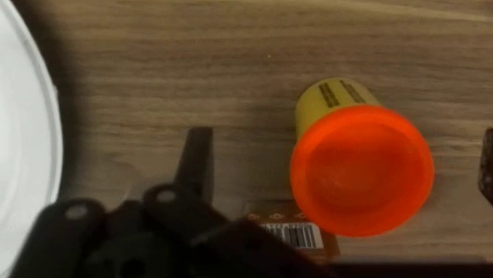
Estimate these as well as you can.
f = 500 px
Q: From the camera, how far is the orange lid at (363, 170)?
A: roughly 7.1 inches
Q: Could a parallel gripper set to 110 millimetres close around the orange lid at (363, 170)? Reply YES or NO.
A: YES
